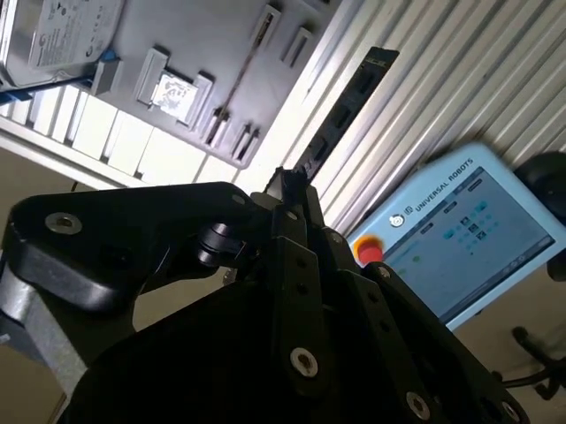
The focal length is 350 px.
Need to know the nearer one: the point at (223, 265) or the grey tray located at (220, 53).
the point at (223, 265)
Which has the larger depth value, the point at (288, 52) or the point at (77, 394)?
the point at (288, 52)
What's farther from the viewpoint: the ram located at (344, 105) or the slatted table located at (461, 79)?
the slatted table
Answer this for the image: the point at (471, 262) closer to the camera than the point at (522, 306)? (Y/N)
Y
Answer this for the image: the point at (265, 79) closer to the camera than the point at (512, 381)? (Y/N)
Y
